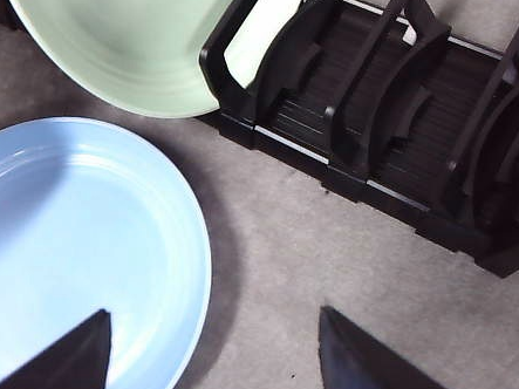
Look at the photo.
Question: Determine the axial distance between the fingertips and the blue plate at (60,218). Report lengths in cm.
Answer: Roughly 19.9 centimetres ahead of the tips.

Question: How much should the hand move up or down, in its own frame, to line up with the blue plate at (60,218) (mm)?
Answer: It's 59 millimetres down.

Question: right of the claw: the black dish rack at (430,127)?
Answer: Yep

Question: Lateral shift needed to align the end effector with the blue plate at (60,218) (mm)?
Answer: Should be 95 millimetres left.

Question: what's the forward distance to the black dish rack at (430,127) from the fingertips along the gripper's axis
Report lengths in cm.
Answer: 20.0 centimetres more.

